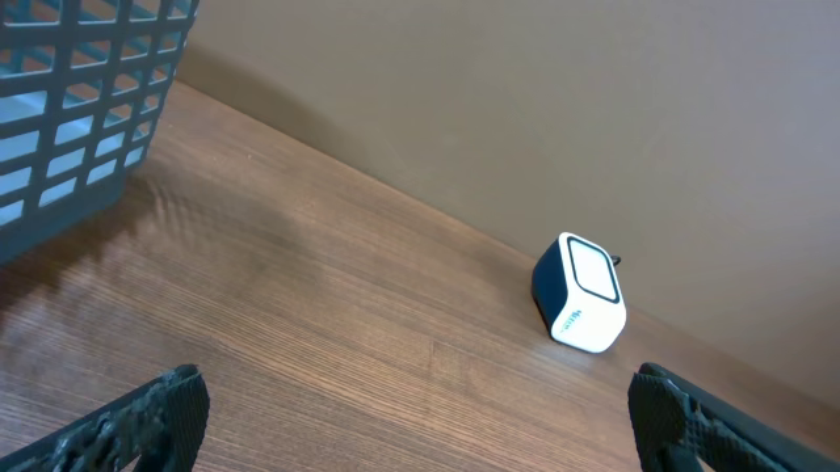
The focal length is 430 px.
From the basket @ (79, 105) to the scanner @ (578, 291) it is 18.0 inches.
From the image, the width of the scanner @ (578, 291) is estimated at 4.7 inches.
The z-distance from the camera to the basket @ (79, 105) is 8.8 inches.
